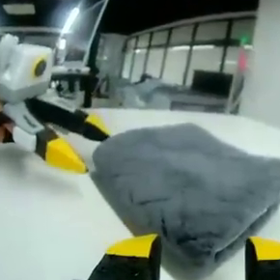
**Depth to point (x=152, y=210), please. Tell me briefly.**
Seen from the camera, point (x=152, y=210) lies at a depth of 16.6 cm.

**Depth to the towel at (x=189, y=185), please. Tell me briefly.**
Seen from the camera, the towel at (x=189, y=185) lies at a depth of 18.3 cm.

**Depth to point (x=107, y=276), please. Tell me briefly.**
Seen from the camera, point (x=107, y=276) lies at a depth of 7.2 cm.

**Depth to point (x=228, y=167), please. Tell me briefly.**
Seen from the camera, point (x=228, y=167) lies at a depth of 20.6 cm.

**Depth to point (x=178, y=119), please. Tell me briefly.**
Seen from the camera, point (x=178, y=119) lies at a depth of 73.7 cm.

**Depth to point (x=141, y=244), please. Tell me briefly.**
Seen from the camera, point (x=141, y=244) lies at a depth of 9.7 cm.

